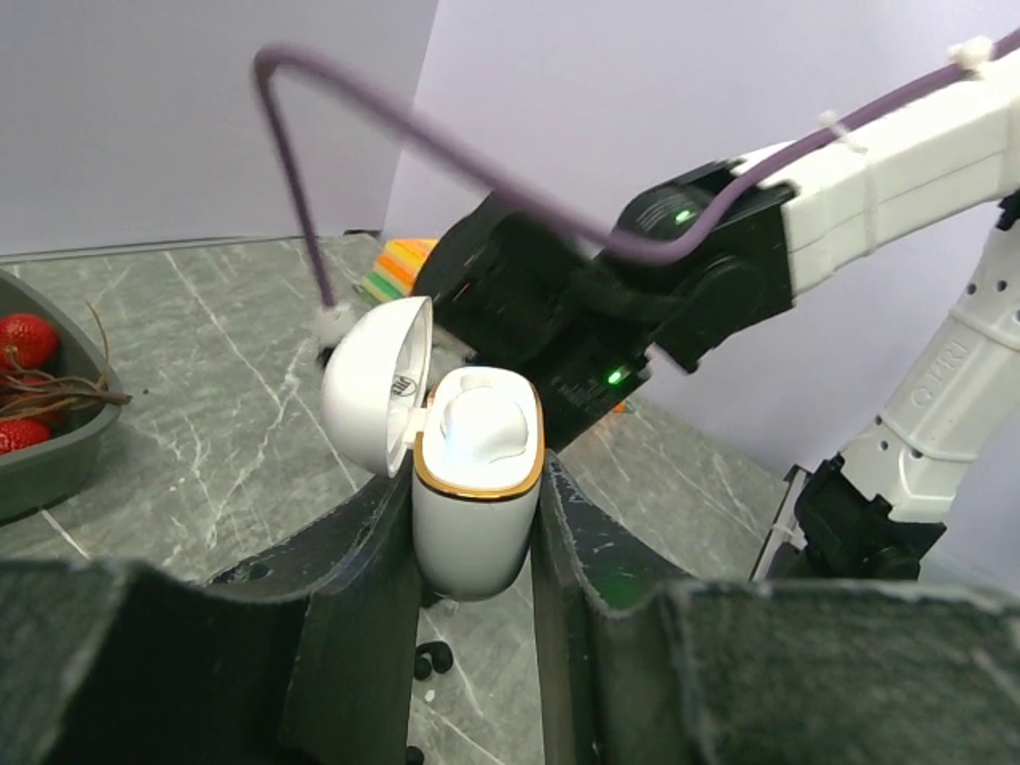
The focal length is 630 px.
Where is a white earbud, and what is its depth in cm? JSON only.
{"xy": [483, 423], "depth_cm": 11.0}
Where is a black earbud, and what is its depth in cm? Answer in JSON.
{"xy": [434, 654], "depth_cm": 37.9}
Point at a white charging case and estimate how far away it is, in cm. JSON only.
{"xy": [472, 517], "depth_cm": 10.3}
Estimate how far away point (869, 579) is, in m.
0.428
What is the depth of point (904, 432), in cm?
40.5
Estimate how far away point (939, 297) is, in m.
0.645
